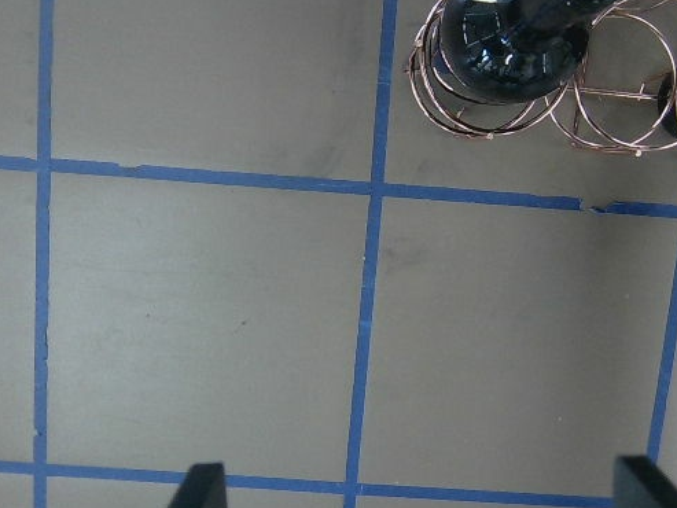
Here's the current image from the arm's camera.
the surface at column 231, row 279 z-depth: 48.5 cm
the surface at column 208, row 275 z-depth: 48.5 cm
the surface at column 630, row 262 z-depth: 47.2 cm
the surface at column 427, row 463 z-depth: 50.5 cm
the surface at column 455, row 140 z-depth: 46.1 cm
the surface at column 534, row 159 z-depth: 46.1 cm
